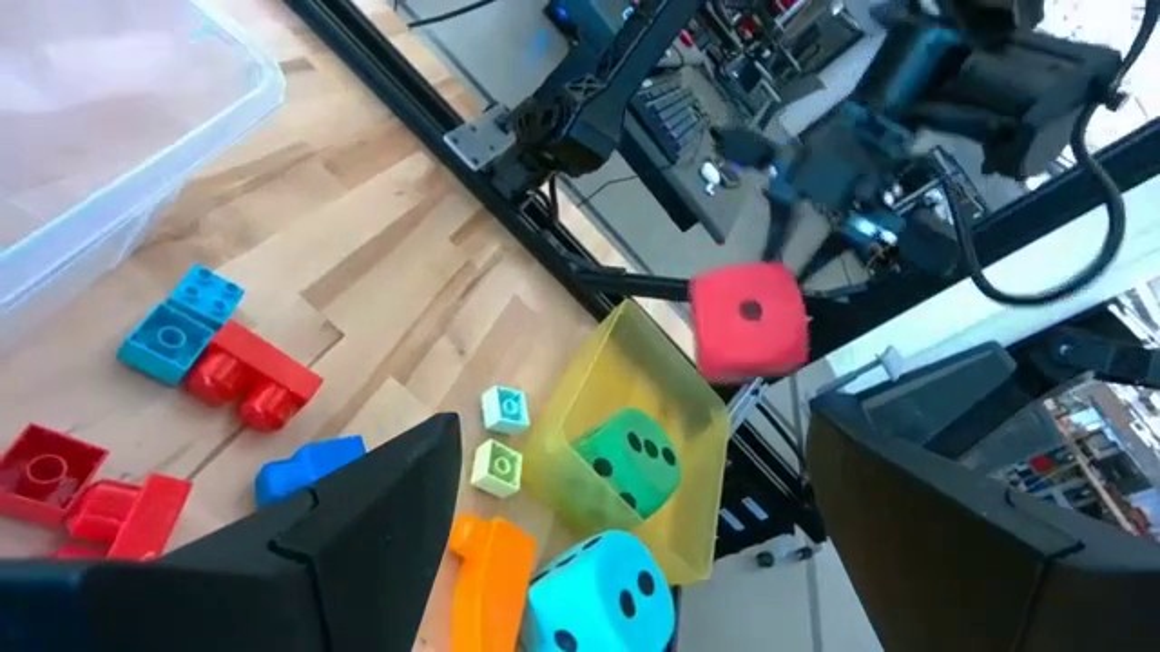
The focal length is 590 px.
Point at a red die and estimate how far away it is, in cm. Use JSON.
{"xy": [751, 323], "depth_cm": 44.1}
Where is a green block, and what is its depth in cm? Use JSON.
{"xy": [626, 450], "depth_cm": 48.1}
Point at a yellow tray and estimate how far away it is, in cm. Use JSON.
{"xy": [629, 370], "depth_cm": 68.9}
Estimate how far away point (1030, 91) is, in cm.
33.5
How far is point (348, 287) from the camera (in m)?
0.459
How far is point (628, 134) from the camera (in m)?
1.044
